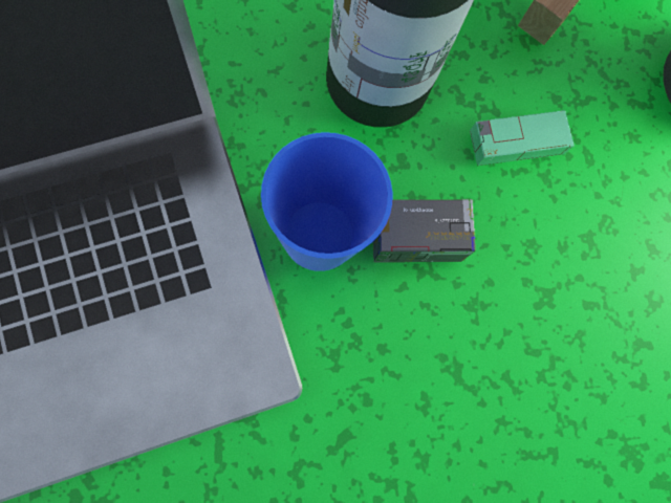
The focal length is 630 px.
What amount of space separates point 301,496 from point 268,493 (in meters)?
0.023

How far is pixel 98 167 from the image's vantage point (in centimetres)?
48.0

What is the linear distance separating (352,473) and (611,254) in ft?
0.878

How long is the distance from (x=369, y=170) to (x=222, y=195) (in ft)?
0.426

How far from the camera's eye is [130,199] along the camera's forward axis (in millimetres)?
475

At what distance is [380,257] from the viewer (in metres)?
0.472

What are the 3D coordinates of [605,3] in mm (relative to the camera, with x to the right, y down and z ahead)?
(239, -219, 557)

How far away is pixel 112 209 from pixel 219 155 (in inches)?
3.54

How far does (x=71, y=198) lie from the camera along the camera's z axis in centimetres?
47.3

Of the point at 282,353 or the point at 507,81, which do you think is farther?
the point at 507,81

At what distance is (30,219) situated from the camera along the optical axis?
1.535ft

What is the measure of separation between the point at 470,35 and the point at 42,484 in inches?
18.93

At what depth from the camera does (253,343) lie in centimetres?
46.0

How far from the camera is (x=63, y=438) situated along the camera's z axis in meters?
0.436

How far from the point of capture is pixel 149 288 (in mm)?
462

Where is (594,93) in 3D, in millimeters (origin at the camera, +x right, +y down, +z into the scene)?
(221, -135, 537)

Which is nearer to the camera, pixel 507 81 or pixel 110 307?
pixel 110 307

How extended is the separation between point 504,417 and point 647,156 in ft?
0.822

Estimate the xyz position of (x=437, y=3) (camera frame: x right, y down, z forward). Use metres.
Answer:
(0.057, -0.139, 0.353)

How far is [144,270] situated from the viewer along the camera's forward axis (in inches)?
18.29
